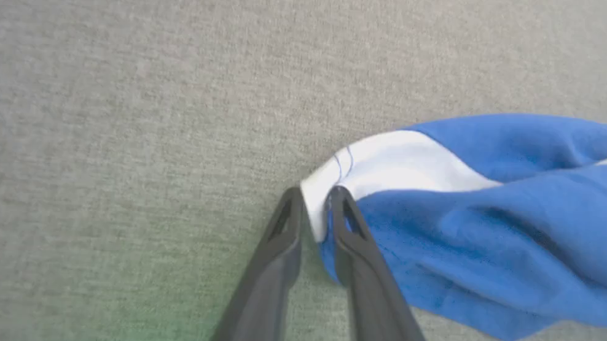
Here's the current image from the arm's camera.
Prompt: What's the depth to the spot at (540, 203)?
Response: 11 cm

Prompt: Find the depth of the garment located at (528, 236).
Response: 11 cm

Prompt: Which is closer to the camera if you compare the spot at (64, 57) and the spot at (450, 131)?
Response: the spot at (64, 57)

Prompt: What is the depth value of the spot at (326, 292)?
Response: 10 cm

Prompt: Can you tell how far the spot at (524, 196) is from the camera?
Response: 11 cm

